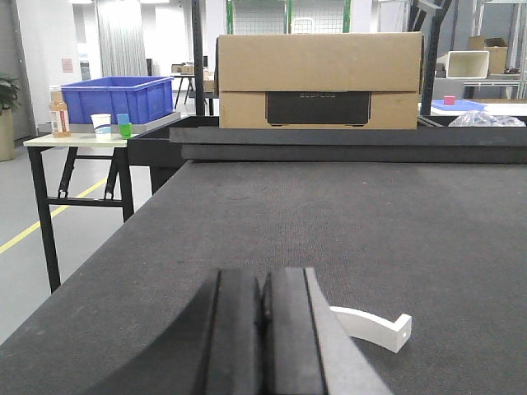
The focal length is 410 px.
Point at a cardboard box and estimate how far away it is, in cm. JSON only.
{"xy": [275, 85], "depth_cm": 95.4}
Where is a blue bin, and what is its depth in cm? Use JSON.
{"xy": [140, 96], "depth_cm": 145.5}
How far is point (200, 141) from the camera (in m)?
0.984
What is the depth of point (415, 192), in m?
0.742
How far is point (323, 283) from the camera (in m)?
0.446
